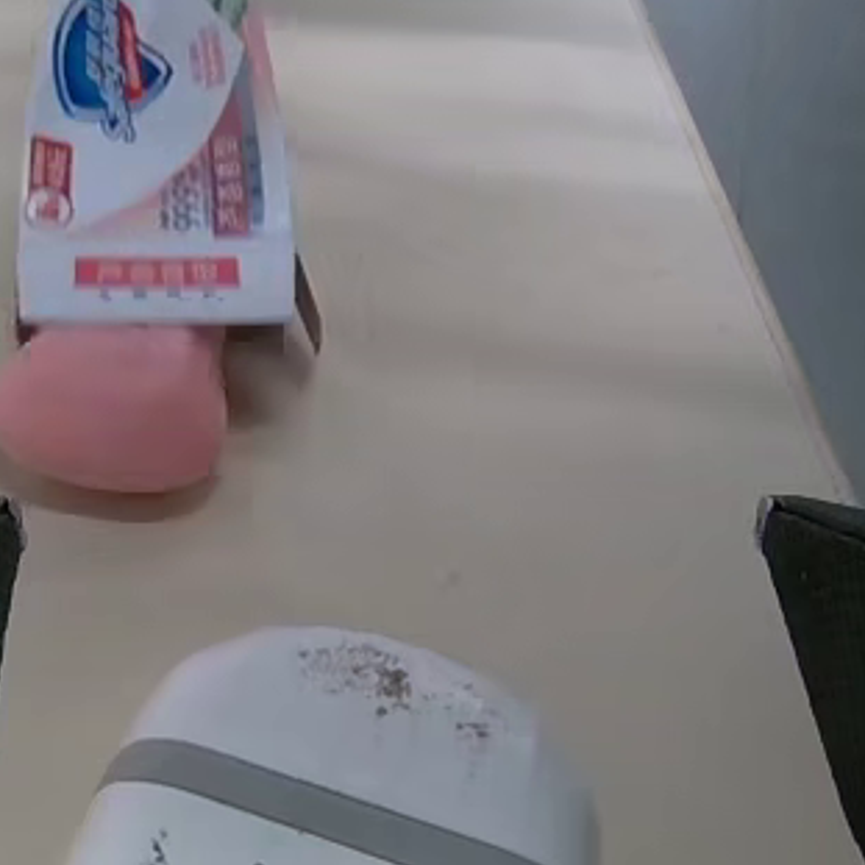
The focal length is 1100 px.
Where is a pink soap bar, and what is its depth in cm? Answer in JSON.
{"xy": [95, 407], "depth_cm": 22.3}
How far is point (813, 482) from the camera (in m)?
0.255
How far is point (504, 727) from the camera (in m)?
0.138
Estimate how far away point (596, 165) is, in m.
0.367
